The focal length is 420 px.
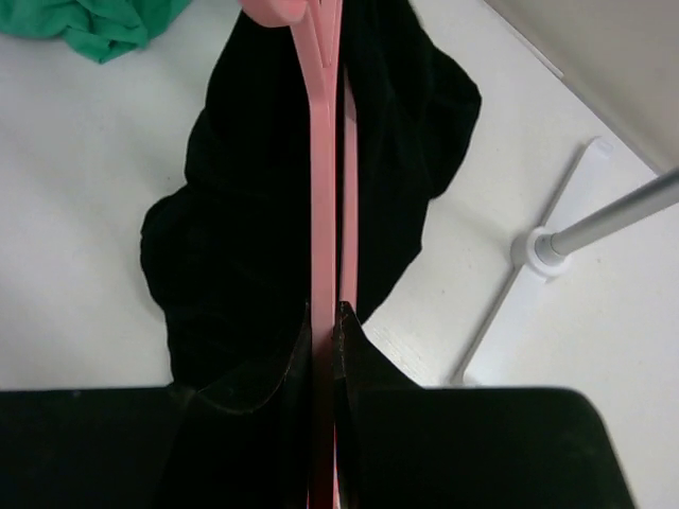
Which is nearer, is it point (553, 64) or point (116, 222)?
point (116, 222)

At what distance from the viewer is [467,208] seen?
1.545ft

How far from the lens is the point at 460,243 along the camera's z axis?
45.6cm

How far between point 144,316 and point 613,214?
0.413 metres

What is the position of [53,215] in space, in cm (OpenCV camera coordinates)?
(-26.3, -3.8, 37.9)

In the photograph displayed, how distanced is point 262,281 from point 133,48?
0.301m

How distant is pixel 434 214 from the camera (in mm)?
460

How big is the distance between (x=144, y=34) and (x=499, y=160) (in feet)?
1.366

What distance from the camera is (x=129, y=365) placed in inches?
13.99

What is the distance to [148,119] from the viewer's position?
16.71 inches

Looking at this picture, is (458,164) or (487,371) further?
(458,164)

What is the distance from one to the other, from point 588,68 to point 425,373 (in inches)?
18.58

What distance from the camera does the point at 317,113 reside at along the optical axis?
147 millimetres

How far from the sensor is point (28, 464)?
3.0 centimetres

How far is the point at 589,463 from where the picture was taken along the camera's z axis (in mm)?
31

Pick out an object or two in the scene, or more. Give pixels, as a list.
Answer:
- thin pink plastic hanger (324, 159)

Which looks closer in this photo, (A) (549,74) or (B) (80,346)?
(B) (80,346)

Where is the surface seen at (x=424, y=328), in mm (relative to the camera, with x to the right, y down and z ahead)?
(83, 71, 419)
